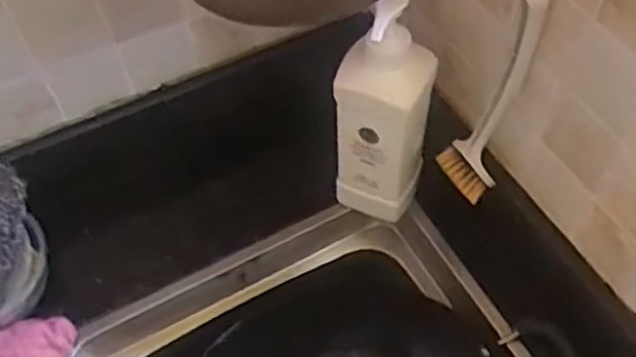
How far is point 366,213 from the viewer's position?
0.768m

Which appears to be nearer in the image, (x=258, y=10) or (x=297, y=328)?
(x=258, y=10)

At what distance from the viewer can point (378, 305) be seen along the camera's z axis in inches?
27.36

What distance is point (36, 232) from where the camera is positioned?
67.6cm

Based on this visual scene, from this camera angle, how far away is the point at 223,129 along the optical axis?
80.4 centimetres

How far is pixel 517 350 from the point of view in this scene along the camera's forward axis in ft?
2.263

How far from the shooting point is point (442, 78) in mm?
699

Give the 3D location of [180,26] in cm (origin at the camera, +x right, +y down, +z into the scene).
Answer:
(-14.1, -15.6, 70.6)

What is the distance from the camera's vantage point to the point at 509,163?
659 mm

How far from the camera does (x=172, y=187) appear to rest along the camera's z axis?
0.819 m

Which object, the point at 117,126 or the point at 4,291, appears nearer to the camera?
the point at 4,291

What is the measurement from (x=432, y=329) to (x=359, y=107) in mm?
244

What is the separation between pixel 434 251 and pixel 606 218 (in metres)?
0.226

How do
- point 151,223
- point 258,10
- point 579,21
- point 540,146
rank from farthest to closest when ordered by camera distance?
point 151,223 → point 540,146 → point 579,21 → point 258,10

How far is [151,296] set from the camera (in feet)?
2.360

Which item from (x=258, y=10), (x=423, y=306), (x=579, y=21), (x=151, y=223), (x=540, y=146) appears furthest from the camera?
(x=151, y=223)

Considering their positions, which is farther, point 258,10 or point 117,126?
point 117,126

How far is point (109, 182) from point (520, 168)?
44.9cm

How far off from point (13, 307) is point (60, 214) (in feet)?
0.404

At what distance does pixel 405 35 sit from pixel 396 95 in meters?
0.053

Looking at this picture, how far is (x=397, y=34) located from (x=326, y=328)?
11.99 inches

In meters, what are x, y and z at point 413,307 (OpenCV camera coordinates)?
(0.098, 0.133, 0.694)

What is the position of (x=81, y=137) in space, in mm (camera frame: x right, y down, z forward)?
(-250, -44, 734)
